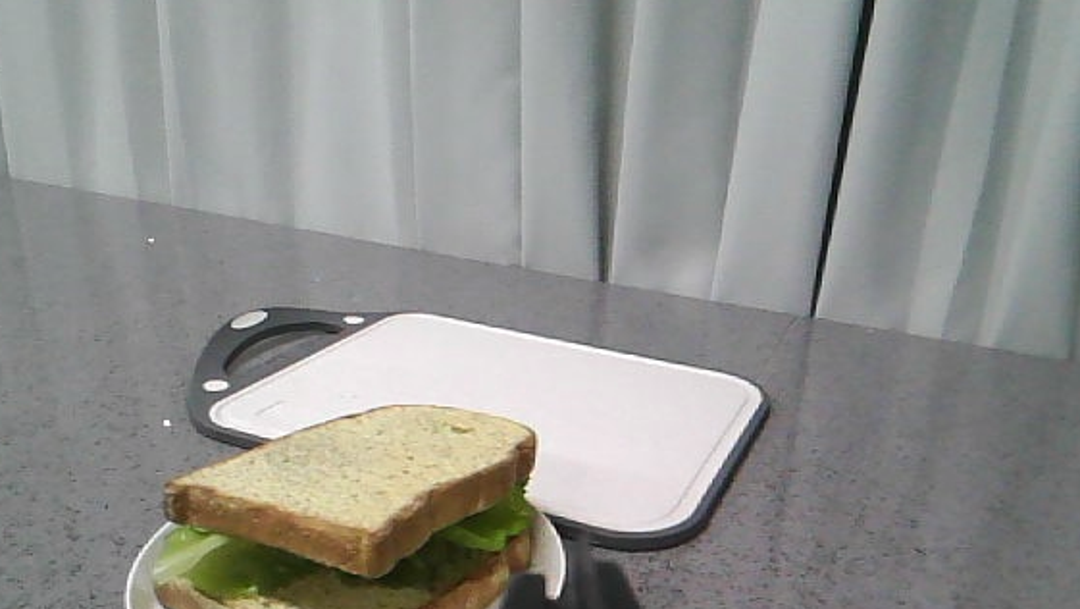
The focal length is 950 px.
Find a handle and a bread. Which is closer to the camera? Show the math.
Handle: at (212, 384), depth ≈ 61.2 cm
Bread: at (349, 492), depth ≈ 37.5 cm
Depths: 37.5 < 61.2
Closer: bread
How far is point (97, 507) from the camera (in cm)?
48.3
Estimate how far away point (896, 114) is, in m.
0.740
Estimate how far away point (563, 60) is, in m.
0.827
